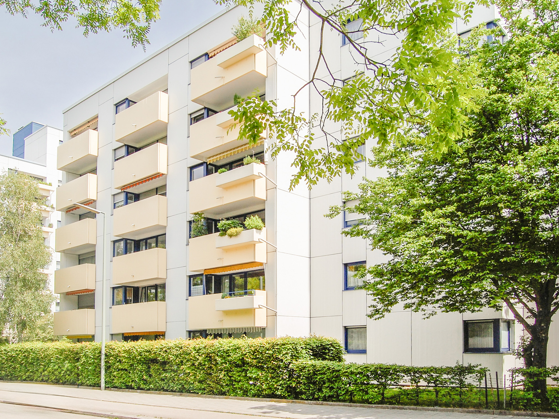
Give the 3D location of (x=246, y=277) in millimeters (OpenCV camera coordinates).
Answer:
(-1511, 3090, 25327)

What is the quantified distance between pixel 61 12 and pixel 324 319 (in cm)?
1765

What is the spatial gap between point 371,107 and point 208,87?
1904 centimetres

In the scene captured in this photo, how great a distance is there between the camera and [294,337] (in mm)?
19360

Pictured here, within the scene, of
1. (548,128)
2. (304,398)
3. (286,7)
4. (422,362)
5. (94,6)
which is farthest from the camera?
(286,7)

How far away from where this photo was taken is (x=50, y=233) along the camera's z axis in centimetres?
6530

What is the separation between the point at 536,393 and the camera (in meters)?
13.3

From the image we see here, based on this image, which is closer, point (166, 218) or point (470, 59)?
point (470, 59)

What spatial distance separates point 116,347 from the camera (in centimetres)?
2364

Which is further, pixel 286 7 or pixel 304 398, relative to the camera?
pixel 286 7

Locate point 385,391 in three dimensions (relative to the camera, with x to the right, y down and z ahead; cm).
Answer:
(301, 519, 1579)

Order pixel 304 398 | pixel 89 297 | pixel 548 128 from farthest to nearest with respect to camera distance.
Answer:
pixel 89 297
pixel 304 398
pixel 548 128

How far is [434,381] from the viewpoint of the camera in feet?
49.1

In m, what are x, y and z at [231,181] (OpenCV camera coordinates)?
(-2.12, -1.25, 24.44)

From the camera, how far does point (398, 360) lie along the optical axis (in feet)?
69.0

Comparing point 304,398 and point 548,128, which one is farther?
point 304,398

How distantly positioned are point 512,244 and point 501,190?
1480 mm

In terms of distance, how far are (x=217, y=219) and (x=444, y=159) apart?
571 inches

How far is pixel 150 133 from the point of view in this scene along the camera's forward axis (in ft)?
103

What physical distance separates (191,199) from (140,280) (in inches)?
230

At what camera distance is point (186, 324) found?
2676 cm

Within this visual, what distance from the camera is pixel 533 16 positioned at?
2154cm

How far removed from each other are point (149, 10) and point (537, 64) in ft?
33.3
